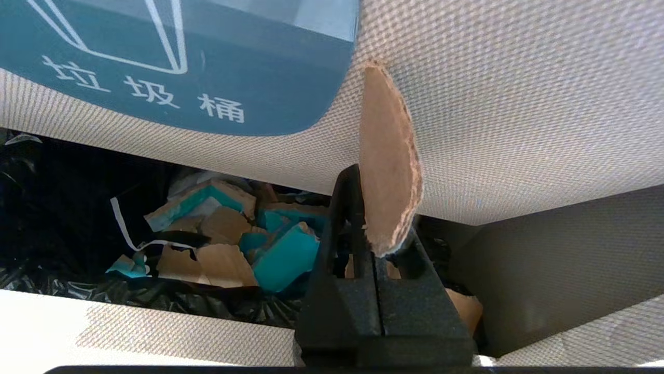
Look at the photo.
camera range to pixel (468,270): 26.0 centimetres
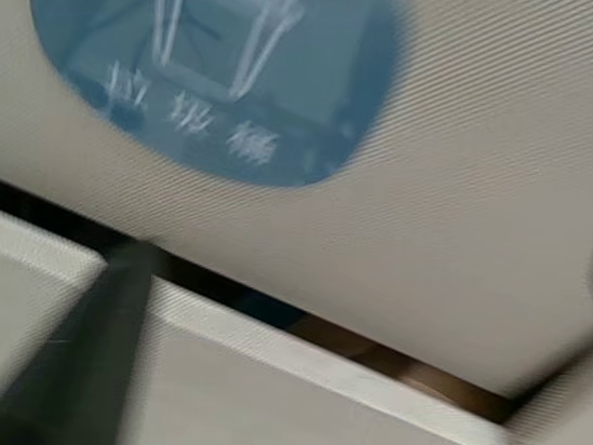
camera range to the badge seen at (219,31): 18.1 centimetres
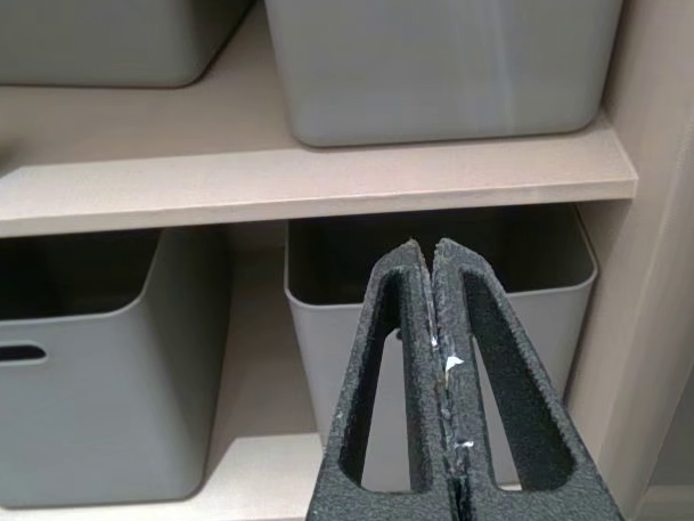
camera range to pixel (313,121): 53.2 centimetres
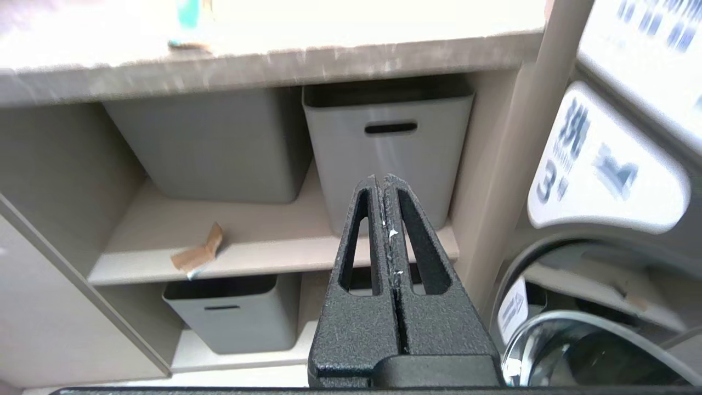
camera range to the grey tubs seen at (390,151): 55.7 centimetres
